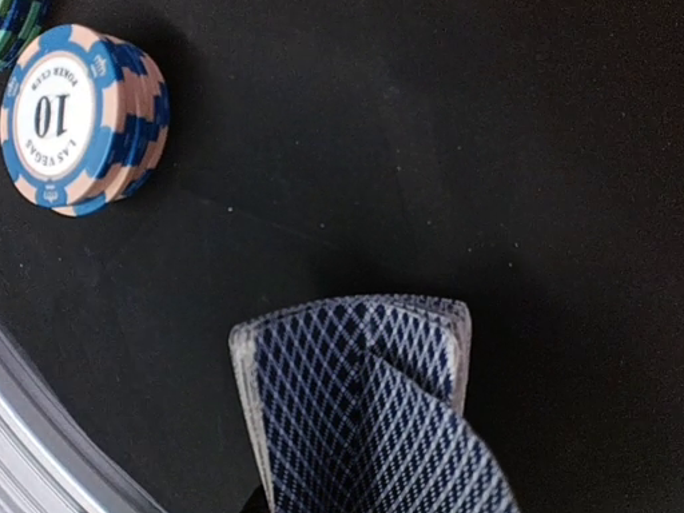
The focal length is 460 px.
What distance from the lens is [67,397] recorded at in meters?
0.120

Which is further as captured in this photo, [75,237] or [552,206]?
[75,237]

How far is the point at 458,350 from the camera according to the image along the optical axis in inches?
2.81

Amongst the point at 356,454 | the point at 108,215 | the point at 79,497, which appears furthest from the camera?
the point at 79,497

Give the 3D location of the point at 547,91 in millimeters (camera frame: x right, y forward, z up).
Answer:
(39, 77, 32)

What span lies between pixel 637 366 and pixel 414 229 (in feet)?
0.192

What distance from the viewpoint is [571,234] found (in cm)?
8.2

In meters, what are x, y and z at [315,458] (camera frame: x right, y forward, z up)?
(-0.005, 0.072, -0.034)

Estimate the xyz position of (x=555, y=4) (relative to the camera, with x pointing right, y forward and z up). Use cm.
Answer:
(4.1, 7.3, 5.0)

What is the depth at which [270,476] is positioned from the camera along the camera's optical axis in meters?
0.067

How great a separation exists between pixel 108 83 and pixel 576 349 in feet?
0.356

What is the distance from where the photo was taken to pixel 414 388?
0.227 feet

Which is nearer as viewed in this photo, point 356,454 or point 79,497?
point 356,454

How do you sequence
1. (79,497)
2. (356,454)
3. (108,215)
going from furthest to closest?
1. (79,497)
2. (108,215)
3. (356,454)

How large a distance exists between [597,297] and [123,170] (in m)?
0.101

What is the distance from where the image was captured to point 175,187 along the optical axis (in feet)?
0.322

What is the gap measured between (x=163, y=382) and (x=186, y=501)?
4.2 cm

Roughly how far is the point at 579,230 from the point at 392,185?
0.038 meters

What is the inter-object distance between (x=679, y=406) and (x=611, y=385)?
0.84 inches

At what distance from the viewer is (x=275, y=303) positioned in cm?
9.8

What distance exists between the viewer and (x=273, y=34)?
87 mm

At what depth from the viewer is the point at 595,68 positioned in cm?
7.4
